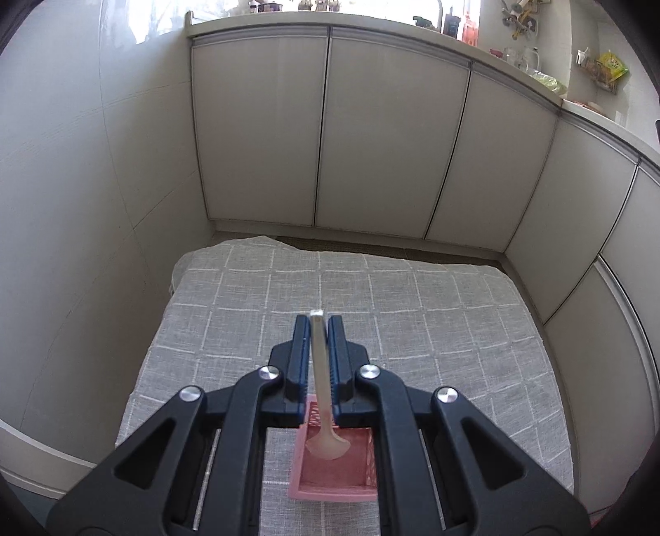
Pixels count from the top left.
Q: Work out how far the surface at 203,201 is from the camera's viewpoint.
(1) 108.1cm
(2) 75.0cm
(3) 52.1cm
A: (2) 75.0cm
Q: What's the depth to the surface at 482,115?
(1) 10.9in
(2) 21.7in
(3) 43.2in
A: (2) 21.7in
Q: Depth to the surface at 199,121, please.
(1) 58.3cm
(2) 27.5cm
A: (1) 58.3cm
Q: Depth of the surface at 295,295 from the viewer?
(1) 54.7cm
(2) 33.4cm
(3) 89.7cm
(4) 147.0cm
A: (2) 33.4cm
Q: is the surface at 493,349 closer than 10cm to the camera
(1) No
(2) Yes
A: (1) No
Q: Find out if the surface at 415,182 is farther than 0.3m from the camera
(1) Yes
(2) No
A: (1) Yes
